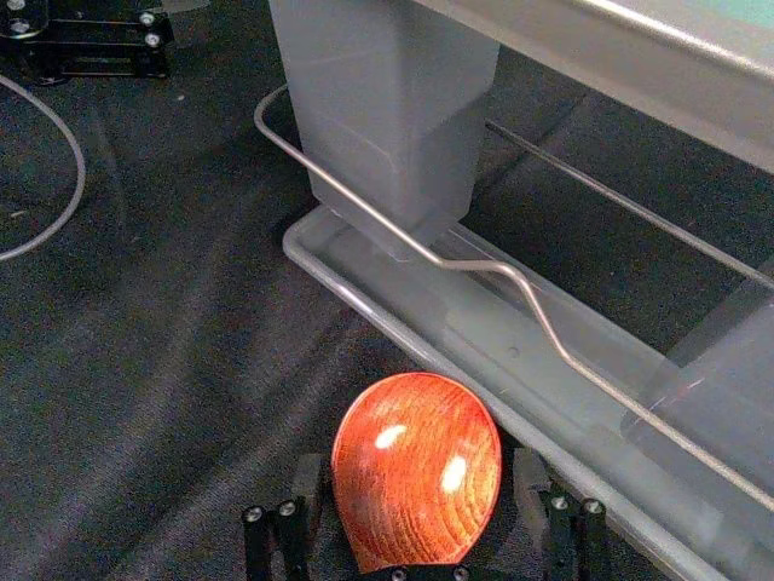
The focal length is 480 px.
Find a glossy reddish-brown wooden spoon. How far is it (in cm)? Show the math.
Location: (415, 462)
Edge pixels: (332, 478), (499, 461)
Size in the image = √((499 - 332)² + (478 - 461)²) = 168 px
True size ≈ 6.0 cm
Depth = focal length × true size / size in the image = 480 × 6.0 / 168 = 17.1 cm
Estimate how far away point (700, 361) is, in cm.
11.1
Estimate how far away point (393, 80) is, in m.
0.123
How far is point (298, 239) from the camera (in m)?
0.226
